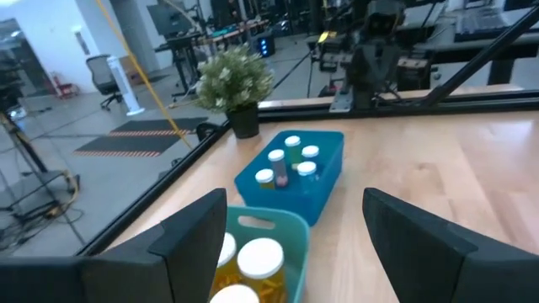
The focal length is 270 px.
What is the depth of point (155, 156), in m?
2.791
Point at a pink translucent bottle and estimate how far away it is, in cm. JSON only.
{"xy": [275, 156], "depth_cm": 45.3}
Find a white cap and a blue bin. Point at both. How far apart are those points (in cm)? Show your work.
White cap: at (261, 255), depth ≈ 26.6 cm
Blue bin: at (287, 198), depth ≈ 35.8 cm
Offset in the image plane ≈ 5.2 cm
Depth offset = 35.8 − 26.6 = 9.2 cm
Total distance = √(offset in the image plane² + depth offset²) = √(5.2² + 9.2²) = 10.6 cm
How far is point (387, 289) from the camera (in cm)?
28.3
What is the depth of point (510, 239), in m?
0.306
